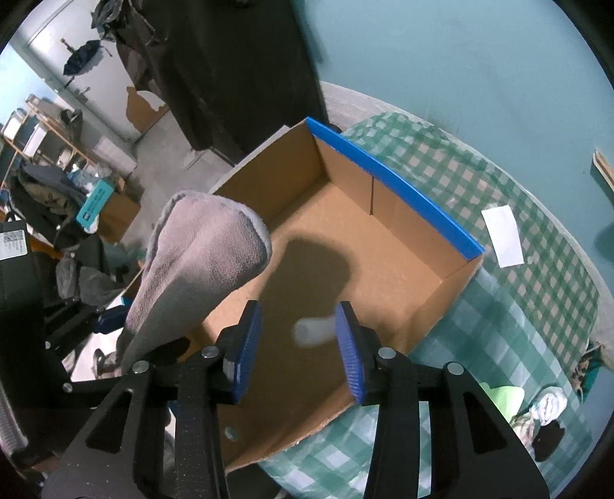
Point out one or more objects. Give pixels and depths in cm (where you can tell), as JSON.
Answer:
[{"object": "towel", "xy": [207, 246], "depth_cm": 15.3}, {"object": "green checked tablecloth", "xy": [499, 307]}, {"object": "white paper slip", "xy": [503, 236]}]

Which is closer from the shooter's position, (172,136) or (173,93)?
(173,93)

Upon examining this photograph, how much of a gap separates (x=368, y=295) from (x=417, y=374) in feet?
0.632

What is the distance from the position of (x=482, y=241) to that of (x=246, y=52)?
0.900 m

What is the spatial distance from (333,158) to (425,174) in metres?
0.544

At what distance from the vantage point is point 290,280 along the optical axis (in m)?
0.289

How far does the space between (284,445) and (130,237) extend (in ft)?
5.922

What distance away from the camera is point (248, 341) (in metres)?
0.088

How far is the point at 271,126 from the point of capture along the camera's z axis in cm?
83.3

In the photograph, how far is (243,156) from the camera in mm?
853

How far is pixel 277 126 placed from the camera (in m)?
0.854

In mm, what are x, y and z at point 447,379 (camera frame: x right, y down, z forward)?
(52, 46, 61)

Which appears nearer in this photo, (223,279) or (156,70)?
(223,279)

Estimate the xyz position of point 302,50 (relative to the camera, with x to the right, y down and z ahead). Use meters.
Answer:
(0.020, -0.735, 0.652)

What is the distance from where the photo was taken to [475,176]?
1.868 ft

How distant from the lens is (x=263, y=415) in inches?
9.36

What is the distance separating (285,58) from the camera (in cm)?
64.0

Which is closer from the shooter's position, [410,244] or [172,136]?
[410,244]
